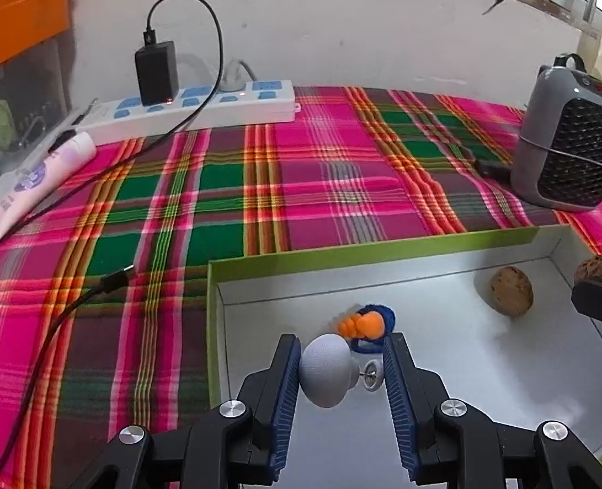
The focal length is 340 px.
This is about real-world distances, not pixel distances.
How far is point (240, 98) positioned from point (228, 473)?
0.344m

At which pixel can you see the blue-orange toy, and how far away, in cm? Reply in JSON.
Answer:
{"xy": [369, 321], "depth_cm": 15.3}

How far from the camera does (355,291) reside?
189 mm

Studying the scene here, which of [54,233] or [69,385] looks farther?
[54,233]

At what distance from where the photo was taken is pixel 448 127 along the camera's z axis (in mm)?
367

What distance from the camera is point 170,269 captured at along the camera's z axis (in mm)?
200

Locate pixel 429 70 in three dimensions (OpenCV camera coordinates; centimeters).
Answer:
(20.1, -28.9, 47.7)

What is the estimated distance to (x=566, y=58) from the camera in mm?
207

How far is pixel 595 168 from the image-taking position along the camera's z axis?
0.690ft

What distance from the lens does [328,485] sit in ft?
0.382

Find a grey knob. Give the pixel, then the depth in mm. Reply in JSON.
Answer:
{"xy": [328, 368], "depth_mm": 105}

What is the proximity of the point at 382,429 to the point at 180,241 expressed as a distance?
0.167 m

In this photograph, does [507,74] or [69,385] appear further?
[507,74]

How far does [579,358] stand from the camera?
0.150 meters

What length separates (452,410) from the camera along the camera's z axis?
69 mm

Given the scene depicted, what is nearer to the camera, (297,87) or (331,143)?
(331,143)

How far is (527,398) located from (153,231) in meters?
0.257

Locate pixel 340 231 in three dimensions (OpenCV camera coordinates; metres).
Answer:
(0.026, -0.009, 0.226)

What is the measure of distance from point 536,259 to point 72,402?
0.313m
